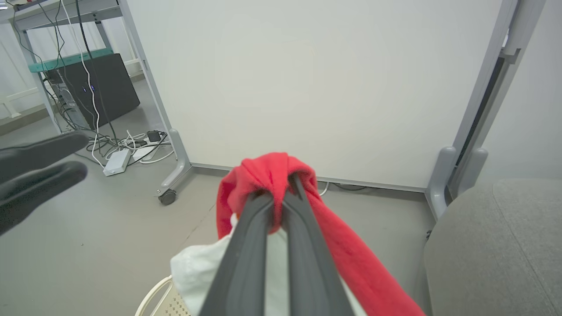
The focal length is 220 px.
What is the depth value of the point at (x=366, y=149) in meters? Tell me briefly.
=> Somewhere near 0.678 m.
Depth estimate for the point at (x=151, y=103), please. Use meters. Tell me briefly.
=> Around 2.041 m.
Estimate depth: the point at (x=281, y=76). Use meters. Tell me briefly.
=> About 0.624 m from the camera.
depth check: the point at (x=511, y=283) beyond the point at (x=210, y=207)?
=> no
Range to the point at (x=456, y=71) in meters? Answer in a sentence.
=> It's roughly 0.495 m from the lens.
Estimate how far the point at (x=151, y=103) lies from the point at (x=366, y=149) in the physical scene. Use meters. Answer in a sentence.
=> The distance is about 2.094 m.
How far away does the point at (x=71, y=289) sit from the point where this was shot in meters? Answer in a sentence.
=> That's 0.586 m.
